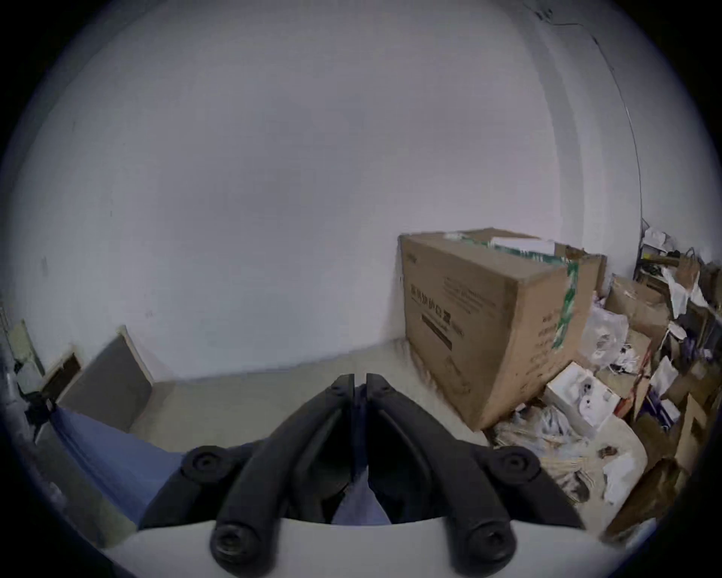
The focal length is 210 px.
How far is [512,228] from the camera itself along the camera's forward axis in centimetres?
102.3

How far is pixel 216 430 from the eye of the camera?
57.6 centimetres

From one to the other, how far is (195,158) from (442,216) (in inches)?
43.15

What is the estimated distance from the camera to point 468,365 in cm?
53.8

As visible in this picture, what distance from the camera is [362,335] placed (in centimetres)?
100.2

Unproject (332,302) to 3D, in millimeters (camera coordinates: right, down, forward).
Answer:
(-123, 57, 912)

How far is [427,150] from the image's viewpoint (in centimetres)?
77.3

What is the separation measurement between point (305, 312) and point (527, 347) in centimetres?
81.0

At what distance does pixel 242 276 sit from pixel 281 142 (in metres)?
0.550

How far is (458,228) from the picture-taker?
0.938 m

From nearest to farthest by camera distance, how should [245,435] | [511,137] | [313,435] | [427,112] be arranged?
[313,435], [245,435], [427,112], [511,137]

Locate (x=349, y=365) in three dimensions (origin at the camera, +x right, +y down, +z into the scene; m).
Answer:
(-0.050, 0.338, 0.908)

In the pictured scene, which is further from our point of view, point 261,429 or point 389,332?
point 389,332

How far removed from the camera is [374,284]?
3.061 ft

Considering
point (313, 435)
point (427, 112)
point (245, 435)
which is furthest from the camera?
point (427, 112)

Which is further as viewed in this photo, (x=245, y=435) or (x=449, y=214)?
(x=449, y=214)

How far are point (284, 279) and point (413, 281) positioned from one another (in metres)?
0.520

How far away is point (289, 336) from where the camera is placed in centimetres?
91.1

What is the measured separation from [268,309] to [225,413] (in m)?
0.486

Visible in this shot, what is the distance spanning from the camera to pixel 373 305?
966mm

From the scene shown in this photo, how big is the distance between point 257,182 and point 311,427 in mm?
847

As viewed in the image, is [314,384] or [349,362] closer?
[314,384]

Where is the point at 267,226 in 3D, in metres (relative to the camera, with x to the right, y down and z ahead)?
(-0.355, -0.240, 0.747)
